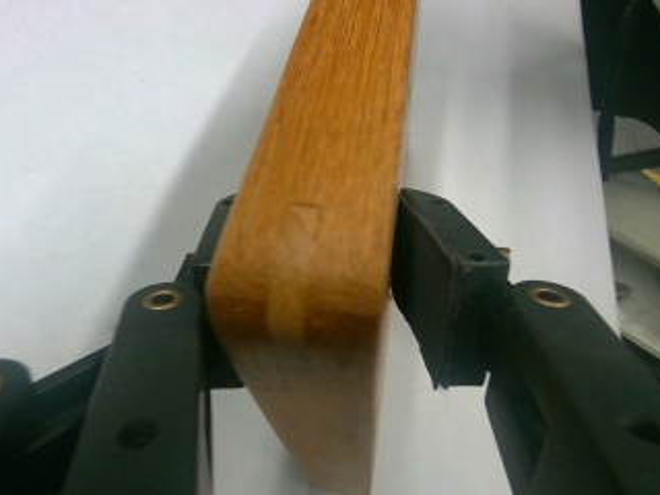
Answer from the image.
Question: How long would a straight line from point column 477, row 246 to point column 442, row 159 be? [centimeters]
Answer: about 17.7 centimeters

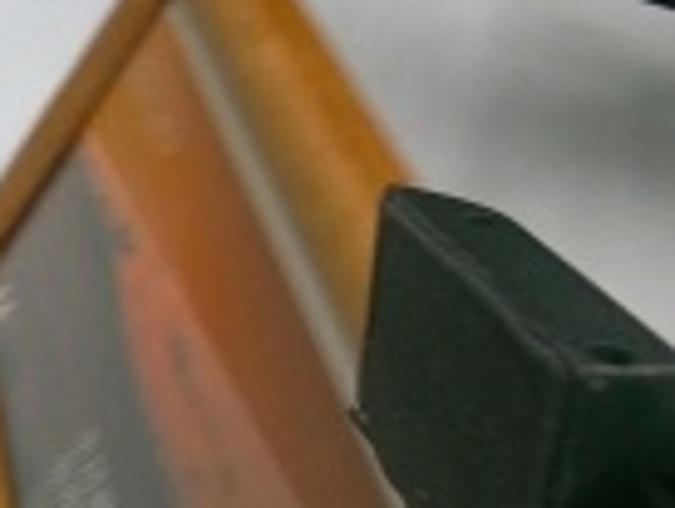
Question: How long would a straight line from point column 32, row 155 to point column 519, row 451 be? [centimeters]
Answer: about 19.2 centimeters

